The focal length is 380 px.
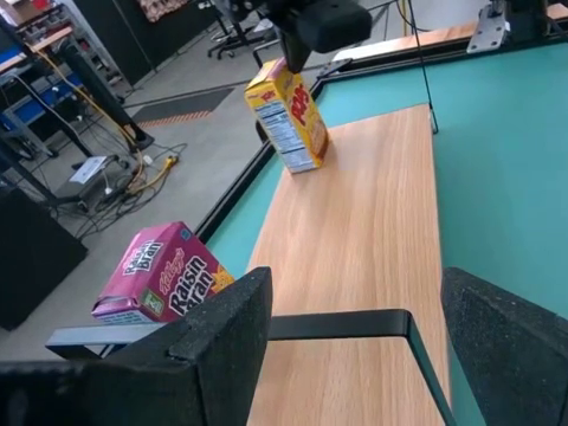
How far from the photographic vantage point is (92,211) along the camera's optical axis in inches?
122.58

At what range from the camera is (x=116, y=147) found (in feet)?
12.25

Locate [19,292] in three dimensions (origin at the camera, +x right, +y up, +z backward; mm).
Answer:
(-1486, -453, -2307)

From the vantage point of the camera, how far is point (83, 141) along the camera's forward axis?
12.944ft

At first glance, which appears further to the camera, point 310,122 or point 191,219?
point 191,219

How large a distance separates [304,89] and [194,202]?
7.026 feet

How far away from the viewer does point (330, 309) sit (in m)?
0.32

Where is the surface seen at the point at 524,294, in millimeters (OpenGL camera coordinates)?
(195, -66, -290)

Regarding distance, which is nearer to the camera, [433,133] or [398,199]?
[398,199]

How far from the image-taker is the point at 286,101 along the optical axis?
0.43m

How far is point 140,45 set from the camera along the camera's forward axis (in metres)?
5.31

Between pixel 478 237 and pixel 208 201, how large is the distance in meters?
2.22

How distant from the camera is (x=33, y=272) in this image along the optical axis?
235.9 centimetres

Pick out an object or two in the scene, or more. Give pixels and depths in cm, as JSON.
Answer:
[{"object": "yellow cereal box", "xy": [288, 116], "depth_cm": 43.6}]

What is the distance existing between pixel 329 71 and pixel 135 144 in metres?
3.20

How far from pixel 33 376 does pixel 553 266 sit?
0.36 m

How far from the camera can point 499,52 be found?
570 millimetres

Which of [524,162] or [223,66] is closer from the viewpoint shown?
[524,162]
